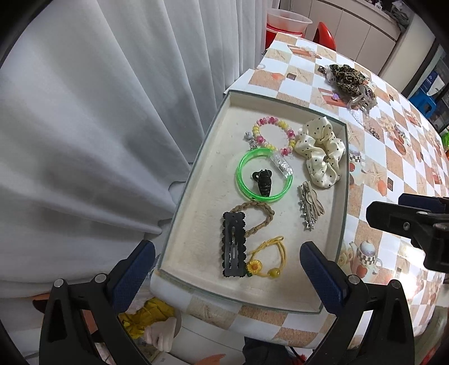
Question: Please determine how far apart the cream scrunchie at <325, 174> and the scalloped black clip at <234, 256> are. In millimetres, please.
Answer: 174 millimetres

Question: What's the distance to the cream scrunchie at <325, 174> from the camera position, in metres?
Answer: 0.23 metres

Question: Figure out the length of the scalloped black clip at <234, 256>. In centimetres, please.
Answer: 8 centimetres

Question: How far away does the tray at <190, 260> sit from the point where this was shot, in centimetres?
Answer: 22 centimetres

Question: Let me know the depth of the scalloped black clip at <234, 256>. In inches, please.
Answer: 8 inches

